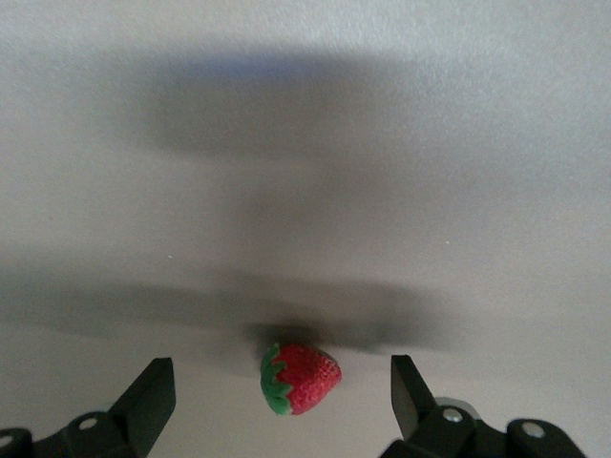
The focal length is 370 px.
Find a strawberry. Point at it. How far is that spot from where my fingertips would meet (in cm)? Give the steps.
Where the fingertips would meet: pixel (283, 364), depth ≈ 16.4 cm
Strawberry: pixel (300, 374), depth ≈ 15.7 cm
Ahead = object depth − fingertip depth = 15.7 − 16.4 = -0.7 cm
Right of the fingertips ≈ 0.8 cm
Down from the fingertips ≈ 0.2 cm
Distance = √(ahead² + right² + down²) = √((-0.7)² + 0.8² + 0.2²) = 1.1 cm
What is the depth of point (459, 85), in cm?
12.7
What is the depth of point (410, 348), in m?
0.171
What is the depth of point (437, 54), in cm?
12.4
